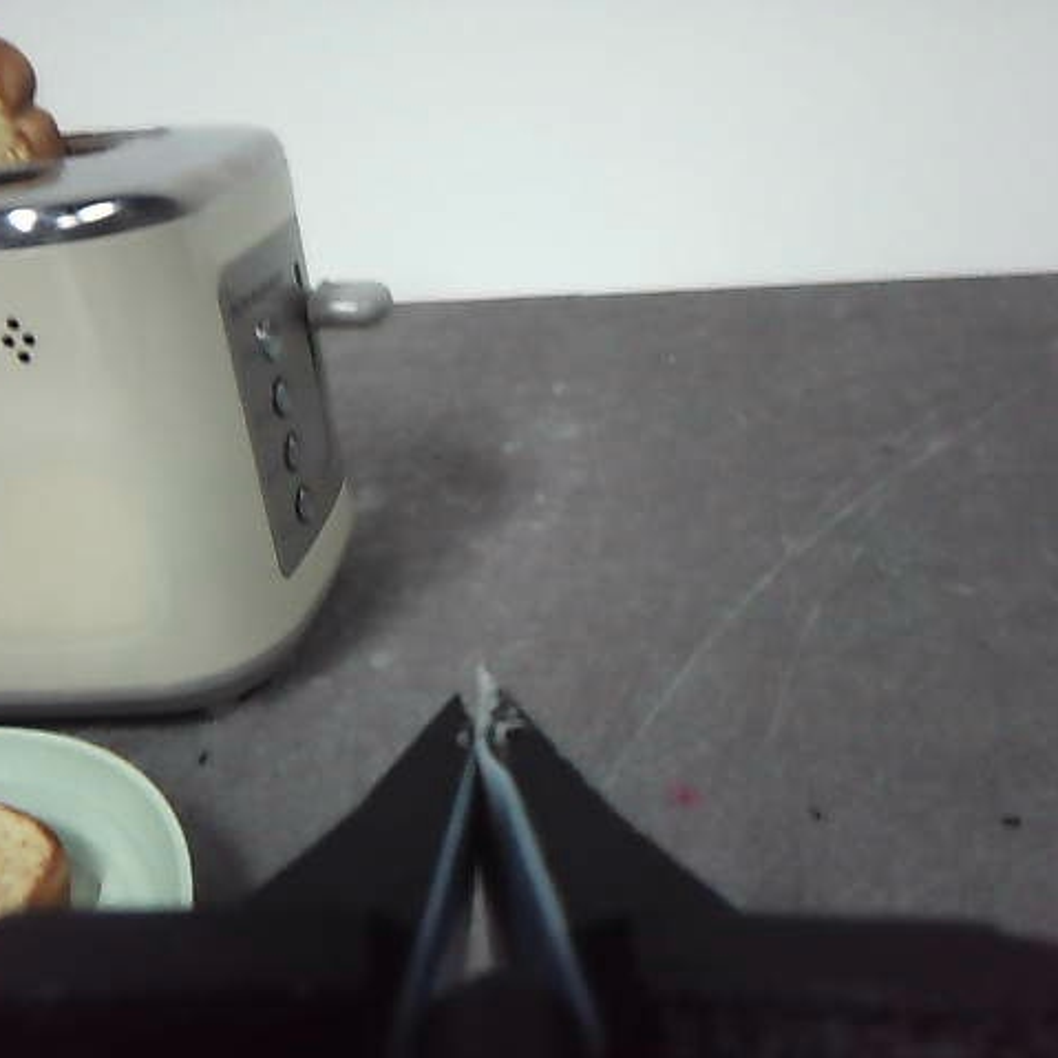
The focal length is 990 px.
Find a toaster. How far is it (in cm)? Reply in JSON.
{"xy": [47, 422], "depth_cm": 28.6}
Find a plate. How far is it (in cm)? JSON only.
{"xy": [113, 807], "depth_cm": 29.8}
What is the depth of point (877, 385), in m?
0.552
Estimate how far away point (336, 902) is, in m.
0.080
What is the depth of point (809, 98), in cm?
66.0
